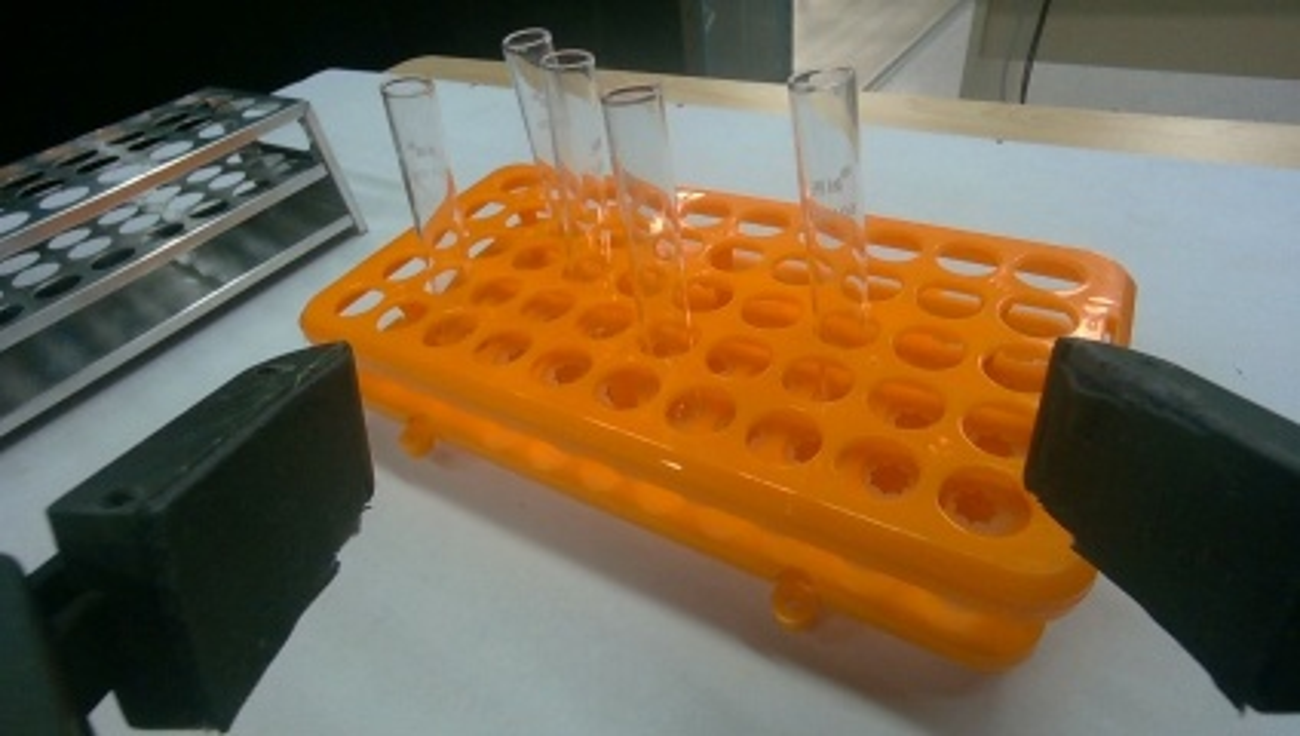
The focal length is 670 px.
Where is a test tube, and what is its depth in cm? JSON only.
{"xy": [823, 87], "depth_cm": 14.5}
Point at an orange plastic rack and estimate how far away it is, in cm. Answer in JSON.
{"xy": [820, 458], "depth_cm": 15.3}
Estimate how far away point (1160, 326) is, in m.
0.24
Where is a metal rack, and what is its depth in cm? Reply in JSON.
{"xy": [173, 207], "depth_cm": 31.6}
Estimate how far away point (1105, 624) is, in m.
0.17
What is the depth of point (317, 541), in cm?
7.6
